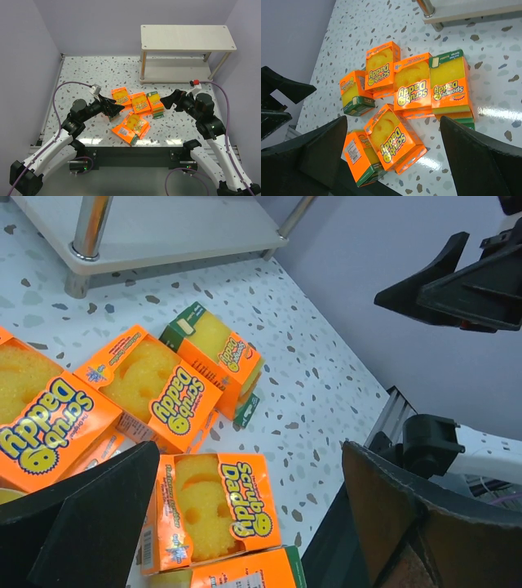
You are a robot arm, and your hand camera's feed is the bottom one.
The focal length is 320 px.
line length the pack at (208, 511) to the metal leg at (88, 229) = 31.3 centimeters
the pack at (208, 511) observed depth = 31.4 centimeters
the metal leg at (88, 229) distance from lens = 32.5 centimeters
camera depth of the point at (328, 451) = 52.8 centimeters
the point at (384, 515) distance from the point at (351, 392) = 59.2 centimeters
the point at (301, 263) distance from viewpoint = 77.7 centimeters
